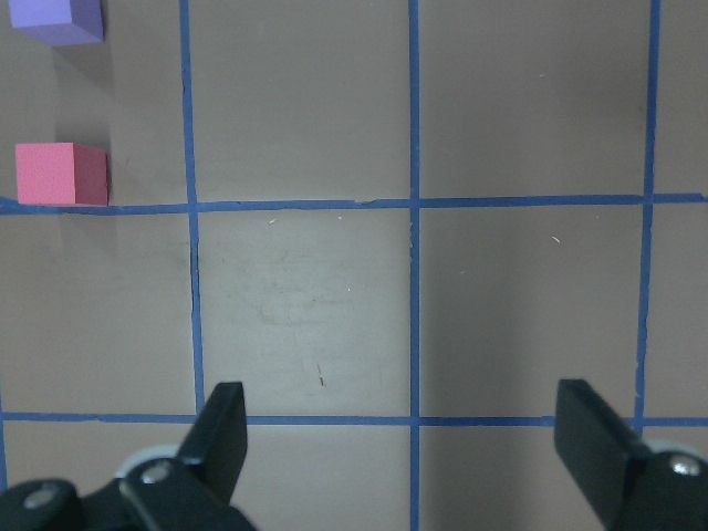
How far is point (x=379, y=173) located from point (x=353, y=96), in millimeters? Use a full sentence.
The direct distance between point (x=379, y=173) and point (x=353, y=96) works out to 84mm.
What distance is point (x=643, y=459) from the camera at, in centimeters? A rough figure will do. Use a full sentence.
The distance between the lens and point (x=643, y=459) is 11cm.
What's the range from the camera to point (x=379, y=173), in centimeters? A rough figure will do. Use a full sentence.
The range from the camera to point (x=379, y=173) is 55cm.
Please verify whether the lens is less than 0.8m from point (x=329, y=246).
yes
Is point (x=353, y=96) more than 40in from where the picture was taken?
no
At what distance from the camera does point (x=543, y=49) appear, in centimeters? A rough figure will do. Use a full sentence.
The camera sees point (x=543, y=49) at a depth of 53cm.
